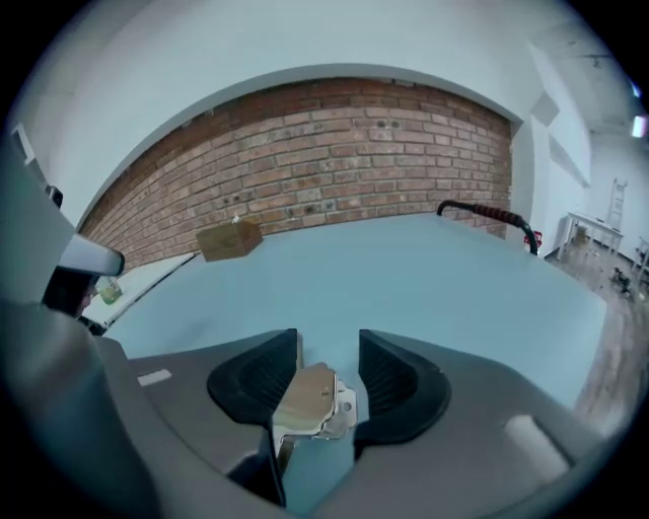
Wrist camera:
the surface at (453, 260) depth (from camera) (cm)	28
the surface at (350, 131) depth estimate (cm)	55
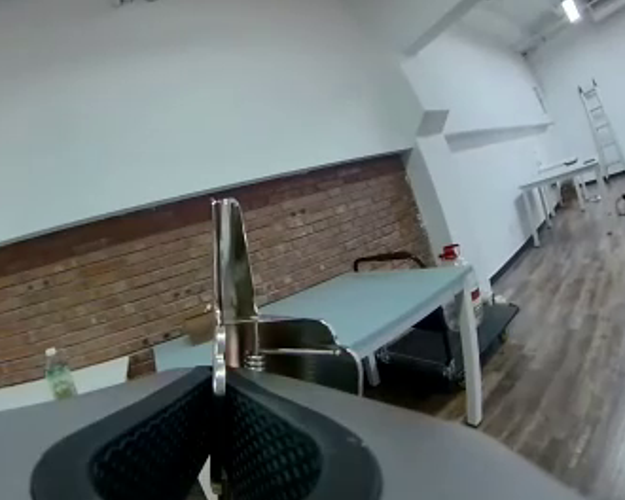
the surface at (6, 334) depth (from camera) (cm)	76
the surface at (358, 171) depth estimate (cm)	198
